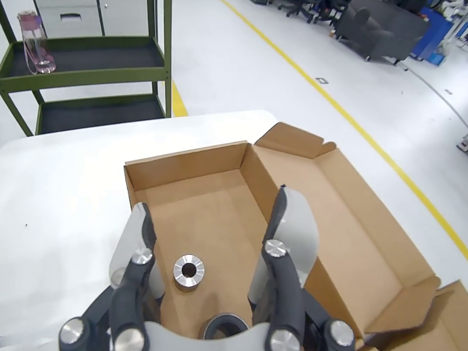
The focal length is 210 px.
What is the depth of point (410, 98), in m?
2.046
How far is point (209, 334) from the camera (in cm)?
20.4
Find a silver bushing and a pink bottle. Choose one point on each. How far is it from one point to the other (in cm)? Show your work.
Silver bushing: at (189, 272), depth ≈ 27.8 cm
Pink bottle: at (38, 47), depth ≈ 74.5 cm
Offset in the image plane ≈ 95.4 cm
Depth offset = 74.5 - 27.8 = 46.7 cm
Straight-line distance = √(offset in the image plane² + depth offset²) = √(95.4² + 46.7²) = 106.2 cm
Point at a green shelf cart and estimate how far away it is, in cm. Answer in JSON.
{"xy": [79, 54], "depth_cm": 88.9}
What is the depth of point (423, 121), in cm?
182.9
